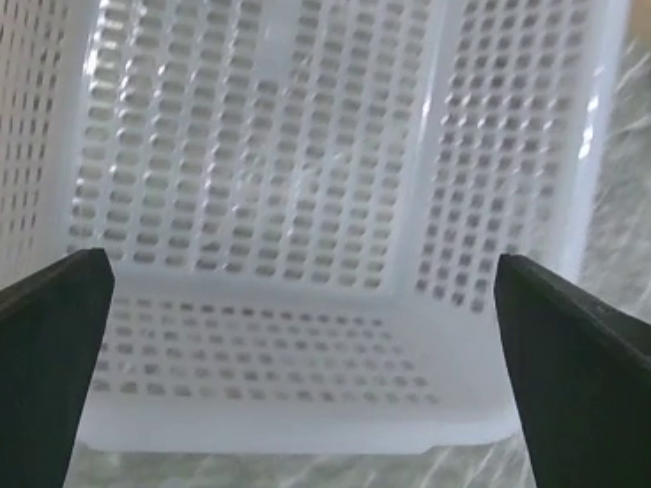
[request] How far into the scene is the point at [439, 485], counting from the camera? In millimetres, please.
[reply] Maybe 442 mm.
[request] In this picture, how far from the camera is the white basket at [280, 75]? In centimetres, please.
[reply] Around 36.1 cm.
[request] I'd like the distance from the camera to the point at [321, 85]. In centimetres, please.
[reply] It's roughly 37.2 cm from the lens.
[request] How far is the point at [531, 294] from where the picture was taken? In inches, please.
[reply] 4.8 in or so.
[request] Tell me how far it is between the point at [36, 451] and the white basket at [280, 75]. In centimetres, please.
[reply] roughly 27.5 cm
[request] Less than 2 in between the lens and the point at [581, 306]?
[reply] nope
